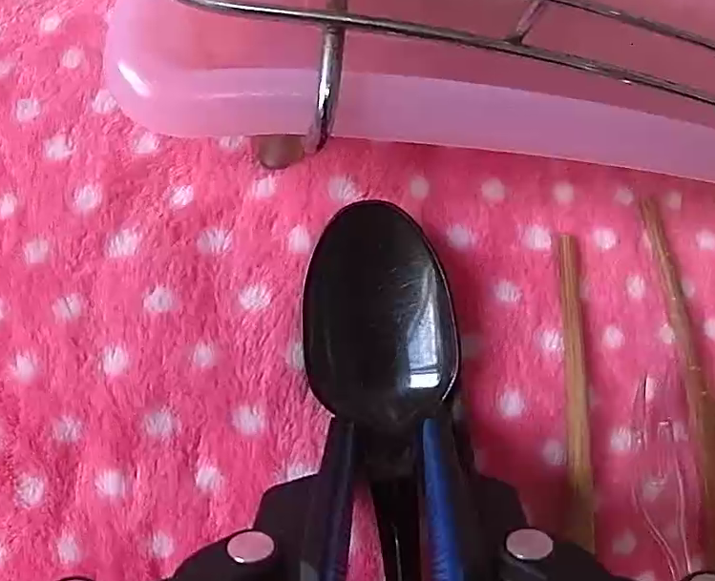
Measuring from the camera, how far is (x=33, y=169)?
0.428 feet

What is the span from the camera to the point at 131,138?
0.451ft

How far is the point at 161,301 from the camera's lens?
130 millimetres

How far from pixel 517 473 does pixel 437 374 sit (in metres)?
0.034

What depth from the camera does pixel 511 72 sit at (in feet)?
0.384

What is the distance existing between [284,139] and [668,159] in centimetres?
9.5

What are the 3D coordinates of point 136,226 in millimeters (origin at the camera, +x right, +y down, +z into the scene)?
(-53, -15, 133)

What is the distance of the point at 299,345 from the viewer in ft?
0.437

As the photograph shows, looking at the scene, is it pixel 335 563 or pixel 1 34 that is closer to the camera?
pixel 335 563

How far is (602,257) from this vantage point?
151 mm

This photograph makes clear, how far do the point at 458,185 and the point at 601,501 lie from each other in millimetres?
90

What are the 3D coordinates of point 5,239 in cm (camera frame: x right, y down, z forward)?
(-8.7, -1.2, 12.6)

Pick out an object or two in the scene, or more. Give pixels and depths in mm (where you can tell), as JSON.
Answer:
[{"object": "clear spoon", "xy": [658, 461]}, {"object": "pink drip tray", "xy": [443, 108], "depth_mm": 117}, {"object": "pink dotted towel", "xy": [14, 310], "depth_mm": 122}, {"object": "black spoon", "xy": [380, 320], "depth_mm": 129}]

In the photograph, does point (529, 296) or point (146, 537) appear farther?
point (529, 296)

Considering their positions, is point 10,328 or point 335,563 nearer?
point 335,563

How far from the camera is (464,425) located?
13.2 centimetres

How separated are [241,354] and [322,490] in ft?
0.148

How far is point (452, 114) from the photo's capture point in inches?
4.62
